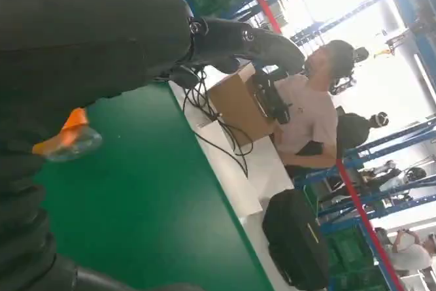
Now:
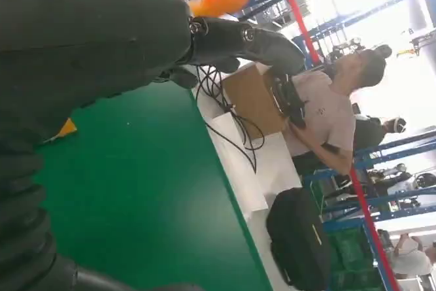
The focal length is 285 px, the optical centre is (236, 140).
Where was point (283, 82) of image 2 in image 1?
[265, 88]
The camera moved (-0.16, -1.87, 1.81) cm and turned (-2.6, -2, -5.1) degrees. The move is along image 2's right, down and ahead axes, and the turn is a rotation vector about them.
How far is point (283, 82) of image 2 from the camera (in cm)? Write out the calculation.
Same point in image 1: (265, 88)
Lens distortion: small
Without the rotation = (265, 88) rotated by (2.6, 2, 5.1) degrees = (281, 78)
Parallax in y = 78 - 82 = -4 px, too small to triangulate
Estimated depth ~ 83.1 cm
